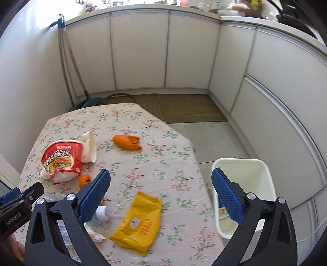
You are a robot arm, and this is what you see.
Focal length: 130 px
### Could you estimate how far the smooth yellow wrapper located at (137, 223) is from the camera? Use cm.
Its depth is about 20.2 centimeters.

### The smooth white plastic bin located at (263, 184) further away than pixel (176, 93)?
No.

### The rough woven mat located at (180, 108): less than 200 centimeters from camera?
Yes.

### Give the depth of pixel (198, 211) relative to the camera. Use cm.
Close to 23.1 centimeters.

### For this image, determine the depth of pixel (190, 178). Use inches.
Pixel (190, 178) sits about 11.4 inches away.

